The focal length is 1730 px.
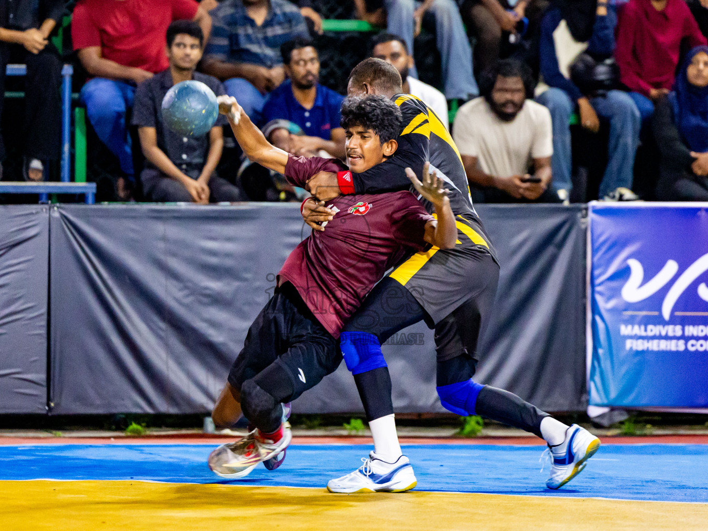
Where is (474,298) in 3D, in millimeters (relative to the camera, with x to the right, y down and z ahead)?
(554, 151, 7917)

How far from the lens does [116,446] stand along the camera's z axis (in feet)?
36.5

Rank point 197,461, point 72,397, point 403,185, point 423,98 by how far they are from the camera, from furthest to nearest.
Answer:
point 423,98
point 72,397
point 197,461
point 403,185

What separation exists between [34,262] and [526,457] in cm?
394

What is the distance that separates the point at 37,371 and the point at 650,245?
15.1ft

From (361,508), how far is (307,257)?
5.72 ft

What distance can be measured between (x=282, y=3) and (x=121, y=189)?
8.78 ft

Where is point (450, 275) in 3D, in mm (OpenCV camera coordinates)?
(435, 43, 7749)

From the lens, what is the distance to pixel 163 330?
12438 millimetres

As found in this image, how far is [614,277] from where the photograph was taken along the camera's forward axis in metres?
12.9

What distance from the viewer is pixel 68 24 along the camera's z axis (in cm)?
1698

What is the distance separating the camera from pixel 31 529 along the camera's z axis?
576 cm

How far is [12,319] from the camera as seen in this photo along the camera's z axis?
12.1m

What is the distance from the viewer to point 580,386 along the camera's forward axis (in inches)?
512

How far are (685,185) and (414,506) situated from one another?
9.89 meters

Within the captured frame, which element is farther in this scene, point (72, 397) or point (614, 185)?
point (614, 185)

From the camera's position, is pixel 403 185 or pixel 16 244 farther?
pixel 16 244

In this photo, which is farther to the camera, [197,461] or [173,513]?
[197,461]

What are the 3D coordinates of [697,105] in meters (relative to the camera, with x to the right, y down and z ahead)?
(3.29, -1.53, 16.58)

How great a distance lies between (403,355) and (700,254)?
92.3 inches

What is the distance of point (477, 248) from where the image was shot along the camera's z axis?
7953 mm

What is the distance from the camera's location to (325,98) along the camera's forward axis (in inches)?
618

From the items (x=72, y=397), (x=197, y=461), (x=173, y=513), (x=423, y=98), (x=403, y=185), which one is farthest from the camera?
(x=423, y=98)
